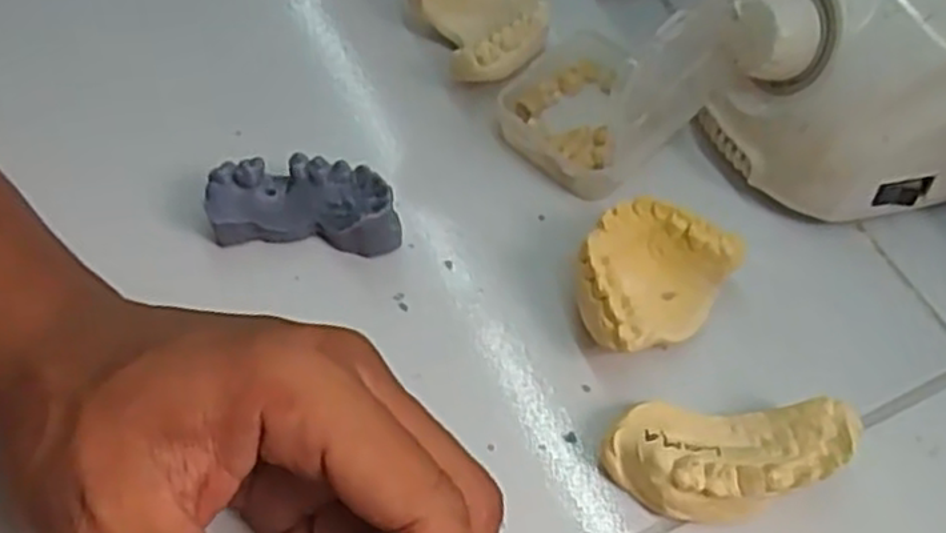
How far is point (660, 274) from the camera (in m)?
0.281
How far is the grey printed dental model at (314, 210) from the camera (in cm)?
31.6
